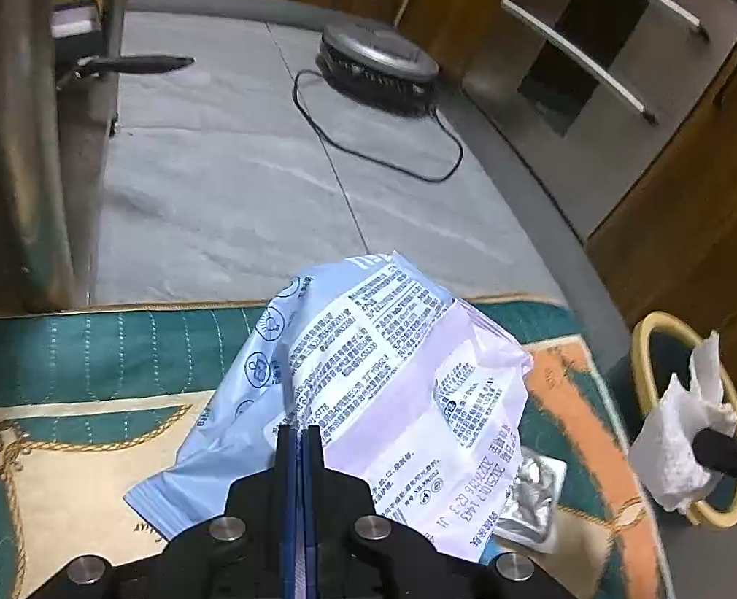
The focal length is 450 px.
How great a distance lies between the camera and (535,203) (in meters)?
0.945

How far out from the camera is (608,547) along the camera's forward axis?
0.875 feet

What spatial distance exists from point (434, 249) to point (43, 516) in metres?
0.717

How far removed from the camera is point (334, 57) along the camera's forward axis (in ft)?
3.460

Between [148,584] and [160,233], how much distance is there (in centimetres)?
58.9

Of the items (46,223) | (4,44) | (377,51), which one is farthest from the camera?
(377,51)

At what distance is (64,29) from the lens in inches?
16.83

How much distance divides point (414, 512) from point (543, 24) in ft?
3.343

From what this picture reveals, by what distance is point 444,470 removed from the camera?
0.474ft

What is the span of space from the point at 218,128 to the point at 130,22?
0.655 meters

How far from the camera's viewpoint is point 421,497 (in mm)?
139

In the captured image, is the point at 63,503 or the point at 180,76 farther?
the point at 180,76

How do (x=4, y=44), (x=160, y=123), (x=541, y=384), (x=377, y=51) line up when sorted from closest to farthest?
1. (x=4, y=44)
2. (x=541, y=384)
3. (x=160, y=123)
4. (x=377, y=51)

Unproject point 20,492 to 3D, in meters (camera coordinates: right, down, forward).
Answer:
(-0.160, 0.090, 0.149)

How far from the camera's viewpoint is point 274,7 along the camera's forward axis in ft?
3.999

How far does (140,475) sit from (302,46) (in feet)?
4.390

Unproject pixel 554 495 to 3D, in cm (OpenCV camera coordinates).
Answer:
(13.4, 13.1, 27.2)

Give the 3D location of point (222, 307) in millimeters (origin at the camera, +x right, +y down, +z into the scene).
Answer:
(-87, 4, 260)

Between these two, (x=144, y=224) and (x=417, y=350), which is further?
(x=144, y=224)

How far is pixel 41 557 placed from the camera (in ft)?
0.449

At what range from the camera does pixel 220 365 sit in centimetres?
23.6

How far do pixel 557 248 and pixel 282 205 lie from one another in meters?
0.570

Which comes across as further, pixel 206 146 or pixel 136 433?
pixel 206 146
